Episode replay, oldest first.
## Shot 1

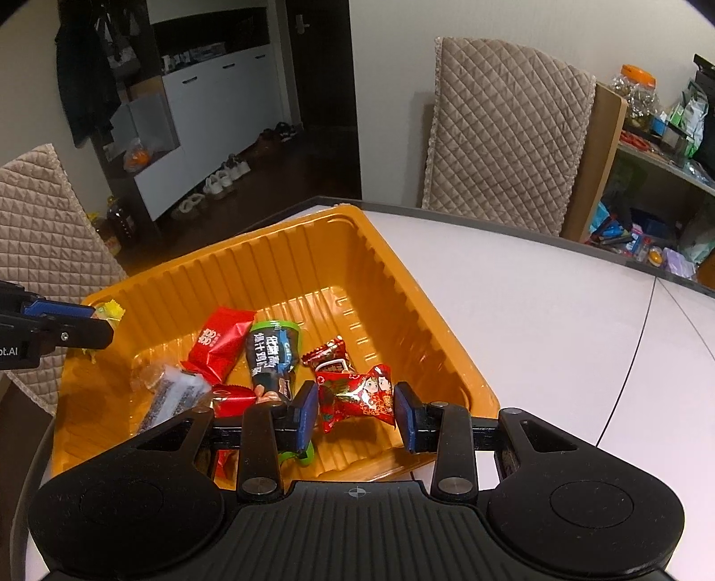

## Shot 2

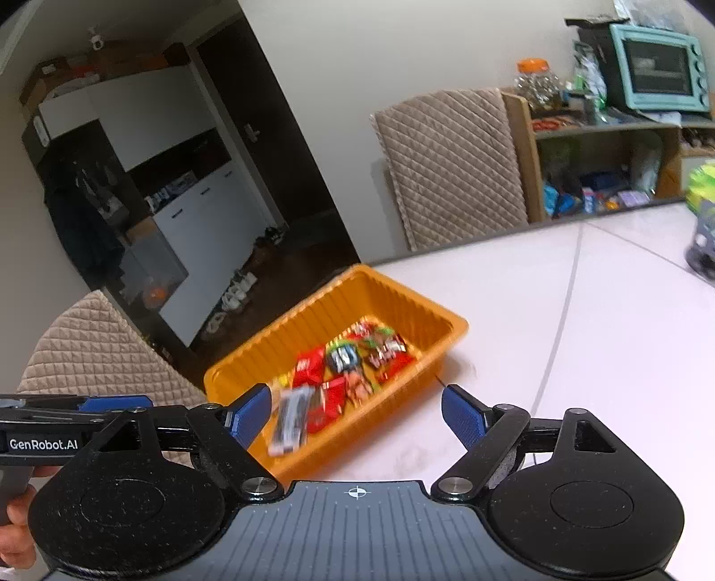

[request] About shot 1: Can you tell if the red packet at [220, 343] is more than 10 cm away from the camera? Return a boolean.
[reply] True
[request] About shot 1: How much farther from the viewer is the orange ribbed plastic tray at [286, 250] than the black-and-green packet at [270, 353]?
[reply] Estimated 3.6 cm.
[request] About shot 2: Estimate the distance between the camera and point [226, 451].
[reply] I'd estimate 6.7 cm.
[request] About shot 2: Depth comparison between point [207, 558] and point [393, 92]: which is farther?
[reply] The farther one is point [393, 92].
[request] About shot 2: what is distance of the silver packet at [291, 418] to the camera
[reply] Close to 35.8 cm.
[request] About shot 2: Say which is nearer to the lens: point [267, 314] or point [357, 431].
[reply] I'd say point [357, 431].
